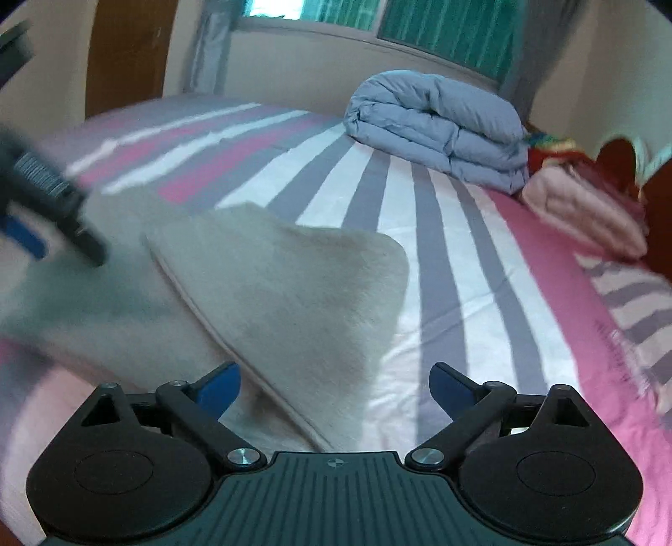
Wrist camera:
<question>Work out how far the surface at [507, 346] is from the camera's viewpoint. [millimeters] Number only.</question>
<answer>275</answer>
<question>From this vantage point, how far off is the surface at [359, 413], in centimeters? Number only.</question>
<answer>19.4</answer>
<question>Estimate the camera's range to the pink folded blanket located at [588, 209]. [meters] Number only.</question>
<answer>0.616</answer>
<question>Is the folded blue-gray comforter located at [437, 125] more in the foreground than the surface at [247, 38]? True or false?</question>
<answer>true</answer>
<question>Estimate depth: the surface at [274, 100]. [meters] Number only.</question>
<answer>1.504</answer>
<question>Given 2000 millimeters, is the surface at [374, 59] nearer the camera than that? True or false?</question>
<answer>true</answer>
